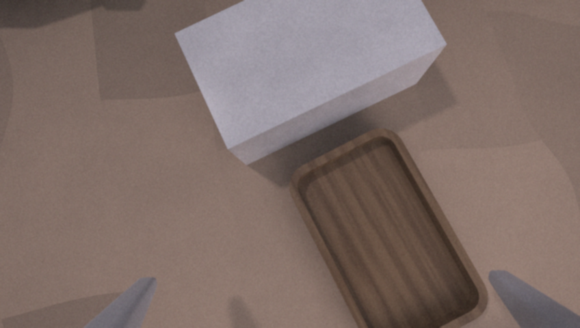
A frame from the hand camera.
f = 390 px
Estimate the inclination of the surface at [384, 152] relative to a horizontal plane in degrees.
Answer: 0 deg
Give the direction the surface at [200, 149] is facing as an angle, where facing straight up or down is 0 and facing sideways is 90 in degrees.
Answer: 0 deg
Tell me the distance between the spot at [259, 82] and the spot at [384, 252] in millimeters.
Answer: 78 millimeters
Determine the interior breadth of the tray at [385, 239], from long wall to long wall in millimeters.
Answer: 40 millimeters
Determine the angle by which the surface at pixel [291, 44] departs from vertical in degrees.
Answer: 90 deg
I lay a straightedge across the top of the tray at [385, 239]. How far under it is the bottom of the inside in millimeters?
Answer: 8 millimeters
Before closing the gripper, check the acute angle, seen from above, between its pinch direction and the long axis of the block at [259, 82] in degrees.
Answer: 24 deg
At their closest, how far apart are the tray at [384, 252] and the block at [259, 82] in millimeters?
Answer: 11 millimeters
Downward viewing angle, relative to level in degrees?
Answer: 81 deg
